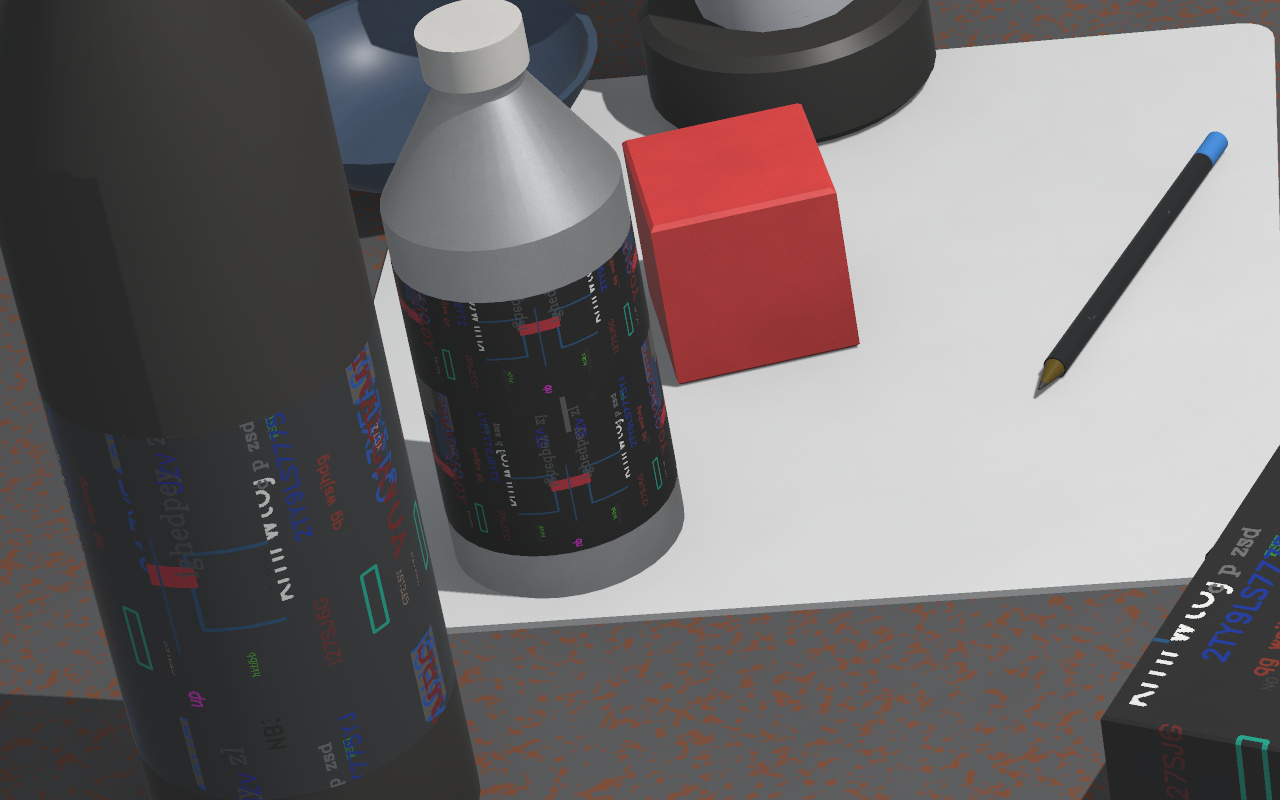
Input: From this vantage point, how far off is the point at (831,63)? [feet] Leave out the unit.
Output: 5
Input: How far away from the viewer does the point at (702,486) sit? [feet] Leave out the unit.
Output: 4
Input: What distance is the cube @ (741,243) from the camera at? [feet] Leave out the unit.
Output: 5
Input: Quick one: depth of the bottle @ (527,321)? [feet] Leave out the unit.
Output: 4
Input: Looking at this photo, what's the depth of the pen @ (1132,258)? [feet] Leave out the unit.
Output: 5
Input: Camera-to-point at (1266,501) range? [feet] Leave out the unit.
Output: 4
